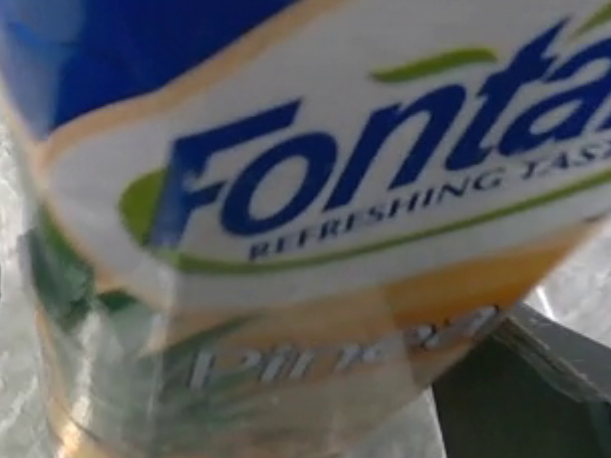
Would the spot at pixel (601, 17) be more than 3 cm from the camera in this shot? yes
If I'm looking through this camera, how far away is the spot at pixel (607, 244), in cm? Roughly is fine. About 29 cm.
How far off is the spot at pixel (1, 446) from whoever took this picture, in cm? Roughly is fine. The spot at pixel (1, 446) sits about 21 cm away.
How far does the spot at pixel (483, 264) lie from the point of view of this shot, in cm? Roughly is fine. Around 8 cm.
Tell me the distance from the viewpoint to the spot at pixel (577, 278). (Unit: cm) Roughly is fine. Depth: 28 cm.
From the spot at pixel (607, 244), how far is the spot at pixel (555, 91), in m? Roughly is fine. Somewhere around 0.25 m.
